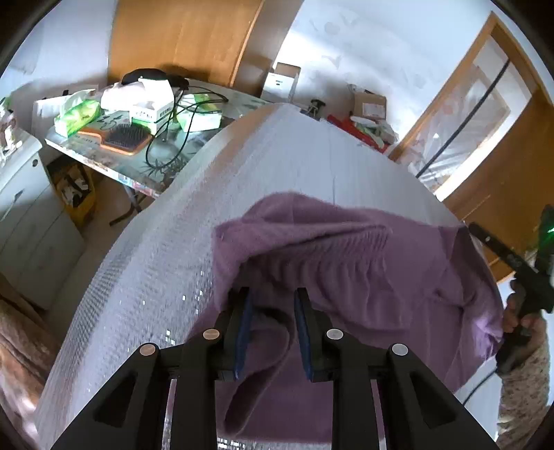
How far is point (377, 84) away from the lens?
3.003ft

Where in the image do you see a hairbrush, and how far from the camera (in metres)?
(121, 138), 0.348 metres

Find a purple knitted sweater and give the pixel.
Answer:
(346, 242)

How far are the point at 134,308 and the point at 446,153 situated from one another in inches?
80.40

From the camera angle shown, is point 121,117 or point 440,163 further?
point 440,163

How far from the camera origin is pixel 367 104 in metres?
0.931

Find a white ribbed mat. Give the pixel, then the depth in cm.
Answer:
(277, 156), 27.7 cm

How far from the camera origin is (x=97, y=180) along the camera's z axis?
80.8 centimetres

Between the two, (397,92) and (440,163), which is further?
(440,163)

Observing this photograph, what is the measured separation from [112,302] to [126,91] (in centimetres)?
54.9

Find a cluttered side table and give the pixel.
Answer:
[114, 163]

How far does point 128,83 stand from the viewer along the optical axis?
401mm

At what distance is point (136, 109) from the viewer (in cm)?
34.1

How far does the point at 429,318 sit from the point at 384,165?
0.334 metres

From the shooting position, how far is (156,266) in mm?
151

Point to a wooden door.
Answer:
(502, 166)

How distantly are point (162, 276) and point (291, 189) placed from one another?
0.558 feet

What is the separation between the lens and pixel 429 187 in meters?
1.561

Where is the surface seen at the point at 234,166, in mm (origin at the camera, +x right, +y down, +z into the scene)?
(-48, -84, 238)

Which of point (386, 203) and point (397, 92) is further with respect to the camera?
point (397, 92)

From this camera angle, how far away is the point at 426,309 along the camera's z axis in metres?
0.205

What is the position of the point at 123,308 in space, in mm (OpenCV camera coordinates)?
(-114, 53, 125)
